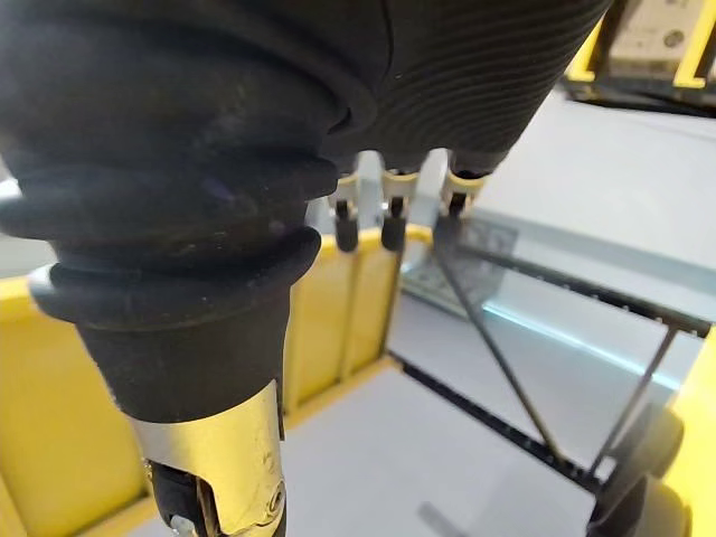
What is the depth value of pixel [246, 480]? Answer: Around 3.5 inches.
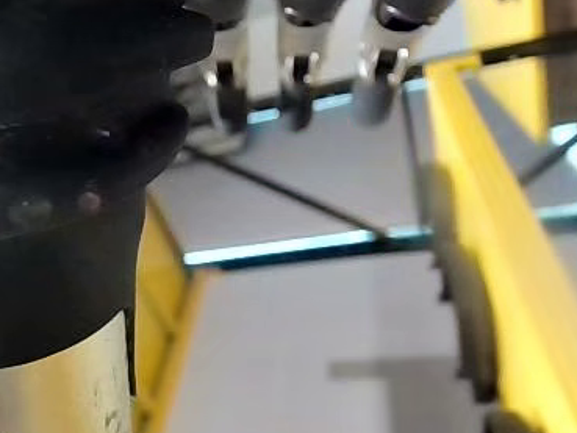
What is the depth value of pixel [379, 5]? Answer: Around 4.9 inches.
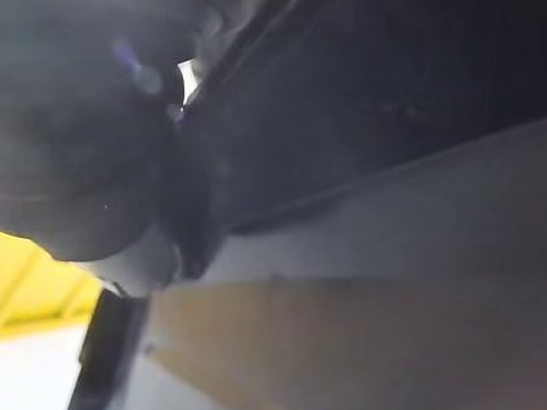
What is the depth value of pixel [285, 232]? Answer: Around 3.3 inches.
